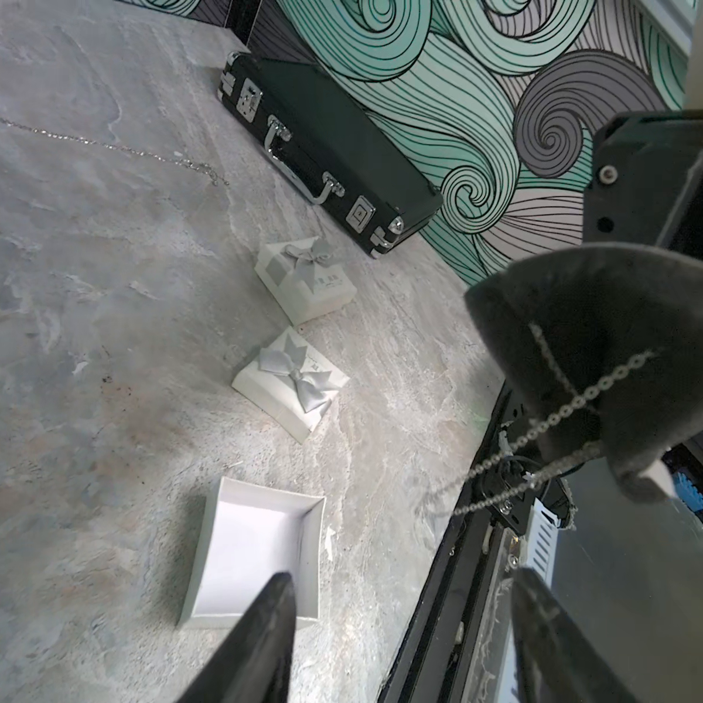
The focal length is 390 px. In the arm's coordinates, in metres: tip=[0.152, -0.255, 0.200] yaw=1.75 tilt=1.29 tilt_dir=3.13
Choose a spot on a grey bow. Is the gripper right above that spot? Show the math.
Grey bow: pixel (283, 364)
Spot straight below the gripper: (202, 680)
Offset right in the picture ≈ -0.007 m (measured in the arm's xy plane; from this camera angle, the point appears right of the landing spot)
Offset up in the picture ≈ 0.189 m
Picture right, in the arm's axes = (cos(yaw), sin(yaw)) = (cos(1.75), sin(1.75)) = (-0.178, 0.984)
Picture up, in the arm's axes = (-sin(yaw), cos(yaw)) = (-0.984, -0.178)
Move = offset right × picture right + offset up × picture up = -0.007 × (-0.178, 0.984) + 0.189 × (-0.984, -0.178) = (-0.185, -0.041) m
Target = tip + move = (0.152, -0.255) + (-0.185, -0.041) = (-0.033, -0.296) m
Length of the move = √((-0.185)² + (-0.041)²) = 0.189 m
Lined up (within 0.02 m)? 0.189 ≥ 0.02, so no
